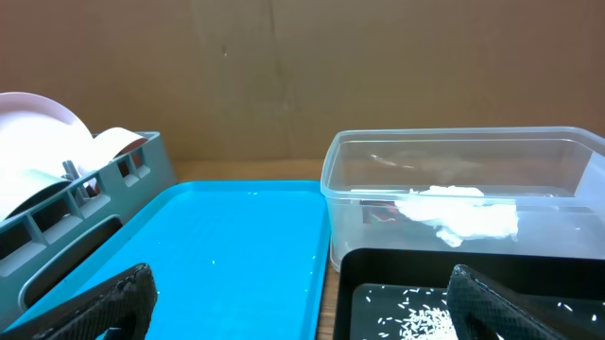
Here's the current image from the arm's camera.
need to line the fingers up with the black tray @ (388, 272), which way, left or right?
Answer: right
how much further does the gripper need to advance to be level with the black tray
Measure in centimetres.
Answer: 17
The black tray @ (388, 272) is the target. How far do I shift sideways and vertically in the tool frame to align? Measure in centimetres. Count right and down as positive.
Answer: 9, 16
